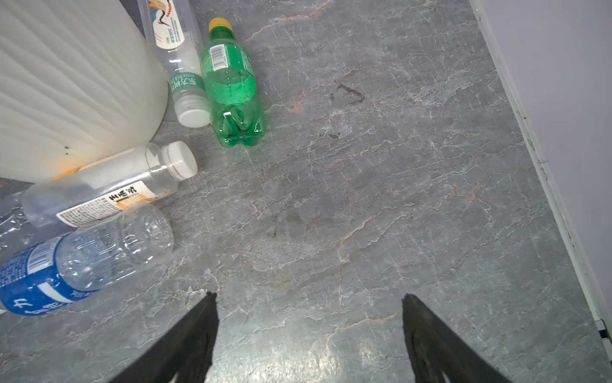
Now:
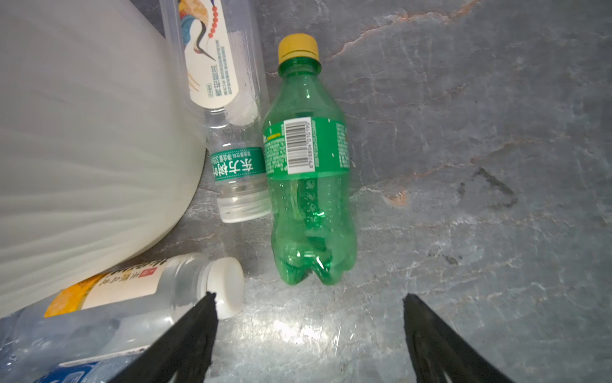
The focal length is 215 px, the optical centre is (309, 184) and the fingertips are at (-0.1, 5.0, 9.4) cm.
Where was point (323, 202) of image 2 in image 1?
[235, 84]
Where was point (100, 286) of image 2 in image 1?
[92, 161]
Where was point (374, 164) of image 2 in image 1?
[278, 91]
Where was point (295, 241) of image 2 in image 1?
[222, 109]
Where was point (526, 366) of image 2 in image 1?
[393, 191]
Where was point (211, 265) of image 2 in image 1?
[172, 144]
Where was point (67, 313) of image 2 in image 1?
[67, 175]
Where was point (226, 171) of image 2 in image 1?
[179, 84]
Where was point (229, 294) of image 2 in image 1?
[186, 159]
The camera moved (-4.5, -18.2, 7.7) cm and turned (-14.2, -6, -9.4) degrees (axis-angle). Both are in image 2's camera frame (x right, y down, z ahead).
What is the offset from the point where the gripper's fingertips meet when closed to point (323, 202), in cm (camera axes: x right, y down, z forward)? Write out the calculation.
In image 1: (235, 84)
Lens distortion: small
With the camera's turn undone = (235, 84) rotated by (14.2, 6, 9.4) degrees = (273, 2)
Disparity in y = 2 - 202 = -200 px
Pixels from centre = 2 - 184 = -182 px
Depth = (focal length * move down - pixels from centre * move ahead) / disparity = (215 * (-18.2) - (-182) * 7.7) / (-200) = (-3913 - (-1401.4)) / (-200) = -2511.6 / (-200) = 12.6 cm
Right of the camera = (x - centre x) * depth / focal length = (323 - 309) * 12.6 / 215 = 0.8 cm
Down from the camera = (y - centre y) * depth / focal length = (202 - 184) * 12.6 / 215 = 1.1 cm
Offset = (right, down, depth) - fingertips = (0.8, 1.1, 12.6) - (-0.1, 5.0, 9.4) = (0.9, -3.9, 3.2) cm
If I closed now, would that point be between the fingertips? no
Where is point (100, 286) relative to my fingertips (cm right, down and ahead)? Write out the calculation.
In image 1: (92, 161)
Lens distortion: small
With the camera's turn undone = (92, 161) rotated by (14.2, 6, 9.4) degrees = (130, 76)
Disparity in y = 76 - 286 = -210 px
Pixels from centre = 76 - 184 = -108 px
Depth = (focal length * move down - pixels from centre * move ahead) / disparity = (215 * (-18.2) - (-108) * 7.7) / (-210) = (-3913 - (-831.6)) / (-210) = -3081.4 / (-210) = 14.7 cm
Right of the camera ~ -14.3 cm
Down from the camera ~ 6.5 cm
Offset = (right, down, depth) - fingertips = (-14.3, 6.5, 14.7) - (-0.1, 5.0, 9.4) = (-14.2, 1.5, 5.3) cm
If I closed now, would that point be between the fingertips? no
